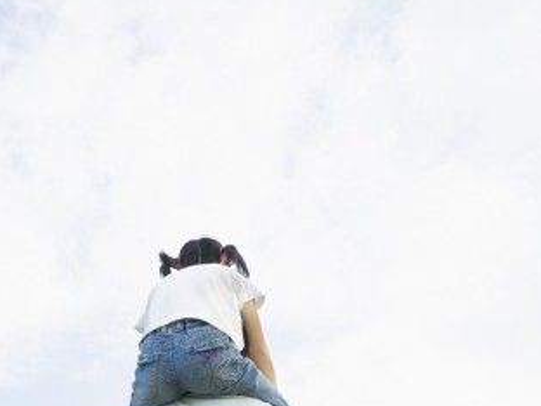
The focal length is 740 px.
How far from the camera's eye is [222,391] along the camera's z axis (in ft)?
7.79

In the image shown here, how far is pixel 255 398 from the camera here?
2.44m

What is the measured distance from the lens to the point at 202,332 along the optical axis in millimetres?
2532

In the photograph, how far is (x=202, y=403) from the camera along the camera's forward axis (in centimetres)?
238

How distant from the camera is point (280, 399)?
255 centimetres

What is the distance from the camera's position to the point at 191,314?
2663 mm
